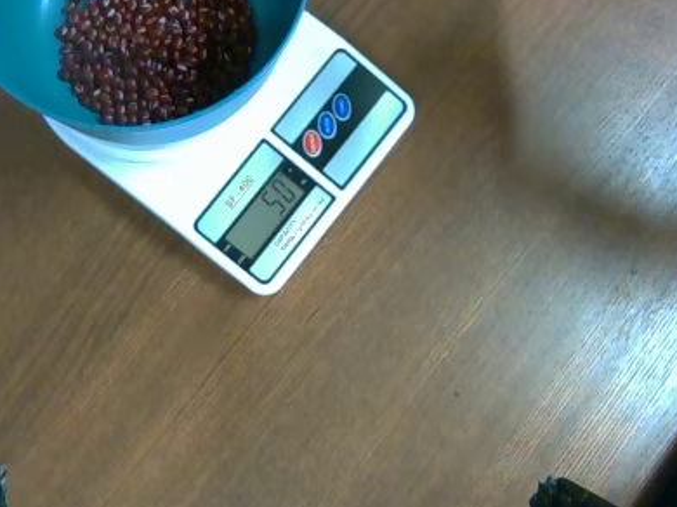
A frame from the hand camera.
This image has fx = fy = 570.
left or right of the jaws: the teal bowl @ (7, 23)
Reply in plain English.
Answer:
To bring the tool in line with the teal bowl @ (7, 23), nudge it left.
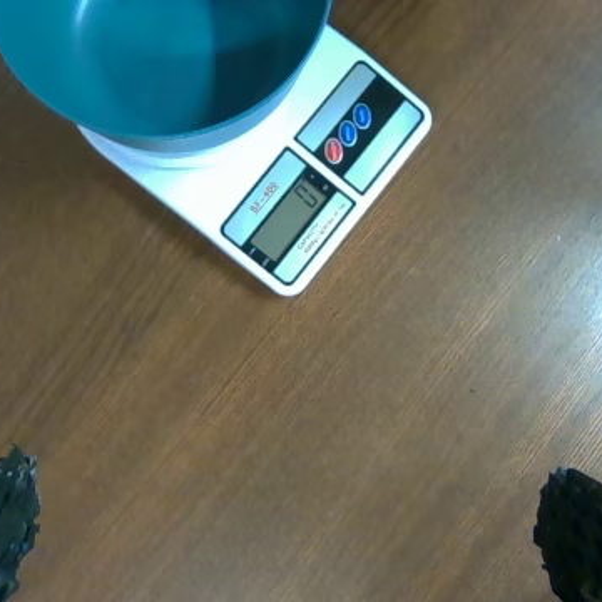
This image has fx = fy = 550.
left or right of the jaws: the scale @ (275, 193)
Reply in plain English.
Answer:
To bring the tool in line with the scale @ (275, 193), nudge it left.
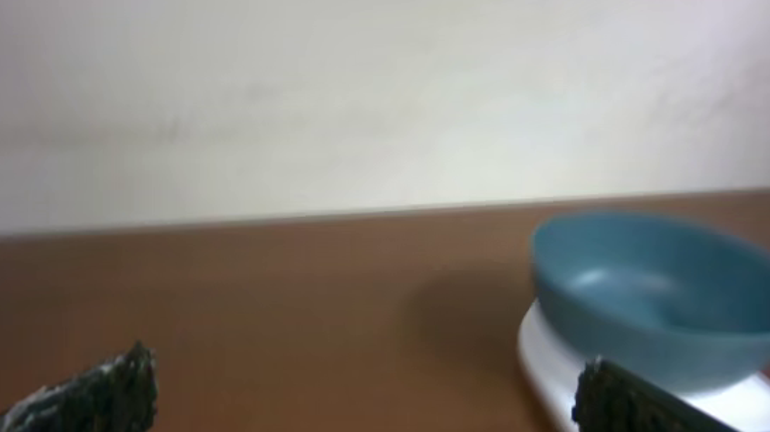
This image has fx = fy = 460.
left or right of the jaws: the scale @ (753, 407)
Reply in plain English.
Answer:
To bring the tool in line with the scale @ (753, 407), nudge it right.
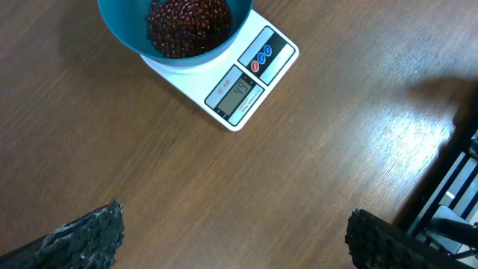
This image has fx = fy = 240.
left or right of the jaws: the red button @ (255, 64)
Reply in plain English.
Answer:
To bring the tool in line with the red button @ (255, 64), nudge it right.
